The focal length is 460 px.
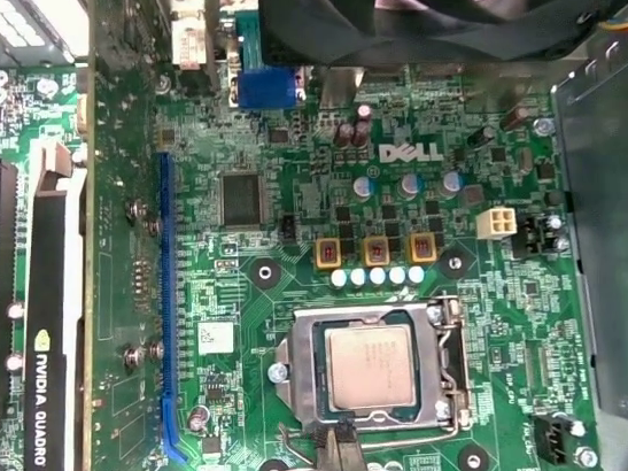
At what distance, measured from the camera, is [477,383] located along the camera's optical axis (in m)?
0.175

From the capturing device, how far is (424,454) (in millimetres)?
169

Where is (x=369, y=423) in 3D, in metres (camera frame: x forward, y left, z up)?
(0.165, -0.020, -0.069)

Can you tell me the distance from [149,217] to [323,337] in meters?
0.076

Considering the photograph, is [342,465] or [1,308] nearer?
[342,465]

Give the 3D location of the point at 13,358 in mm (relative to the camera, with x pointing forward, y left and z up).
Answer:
(150, 104, -43)

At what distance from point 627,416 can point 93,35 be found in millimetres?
218

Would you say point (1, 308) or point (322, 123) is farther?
point (322, 123)

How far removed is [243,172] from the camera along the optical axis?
0.595ft

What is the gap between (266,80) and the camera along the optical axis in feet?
0.541

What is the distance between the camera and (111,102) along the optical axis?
0.120 metres

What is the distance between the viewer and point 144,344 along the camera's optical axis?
134 millimetres

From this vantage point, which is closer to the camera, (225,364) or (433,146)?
(225,364)

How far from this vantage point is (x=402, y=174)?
188mm

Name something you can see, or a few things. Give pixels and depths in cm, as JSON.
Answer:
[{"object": "cpu", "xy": [369, 365], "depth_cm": 16.7}, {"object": "black graphics card", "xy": [51, 339], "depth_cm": 9.8}]

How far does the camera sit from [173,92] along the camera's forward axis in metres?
0.185

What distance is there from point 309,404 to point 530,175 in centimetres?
13.0

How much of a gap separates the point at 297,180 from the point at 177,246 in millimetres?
54
